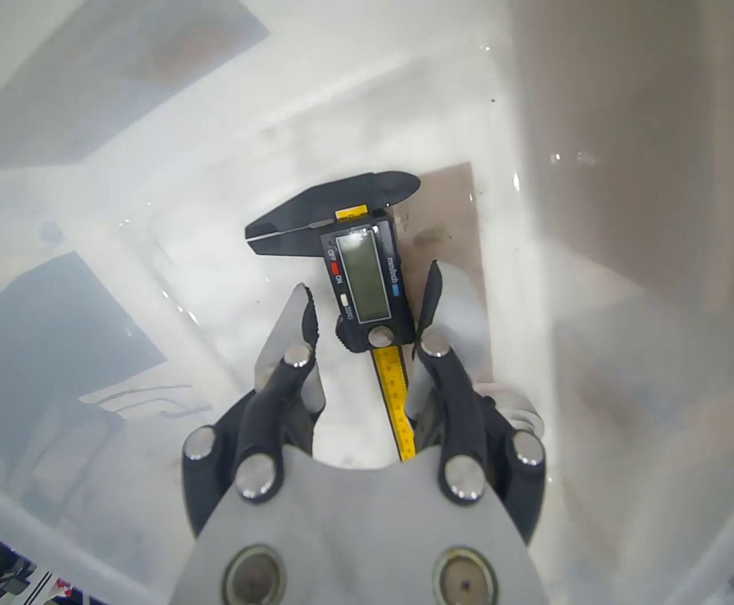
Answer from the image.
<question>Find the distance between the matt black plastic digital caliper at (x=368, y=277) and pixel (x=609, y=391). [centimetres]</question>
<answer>Approx. 16.6 cm.</answer>
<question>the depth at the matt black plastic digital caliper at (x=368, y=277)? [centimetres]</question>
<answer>Approx. 10.4 cm.</answer>
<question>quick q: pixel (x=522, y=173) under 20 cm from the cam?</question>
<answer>Yes.</answer>
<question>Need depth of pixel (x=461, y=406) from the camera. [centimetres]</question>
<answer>Approx. 7.0 cm.</answer>
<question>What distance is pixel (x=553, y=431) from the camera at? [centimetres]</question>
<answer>Approx. 17.2 cm.</answer>
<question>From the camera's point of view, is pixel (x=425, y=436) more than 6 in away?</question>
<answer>No.</answer>
